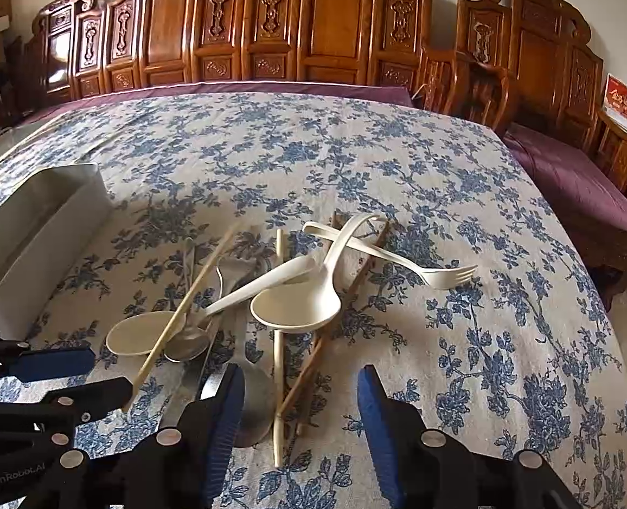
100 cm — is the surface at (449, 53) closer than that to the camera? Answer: yes
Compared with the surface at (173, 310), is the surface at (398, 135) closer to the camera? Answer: no
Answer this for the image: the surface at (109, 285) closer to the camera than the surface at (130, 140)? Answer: yes
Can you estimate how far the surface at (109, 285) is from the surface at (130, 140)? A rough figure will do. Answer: approx 34 cm
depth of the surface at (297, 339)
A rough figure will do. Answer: The surface at (297, 339) sits about 22 cm away.
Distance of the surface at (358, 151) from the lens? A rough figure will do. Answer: That's 43 cm.
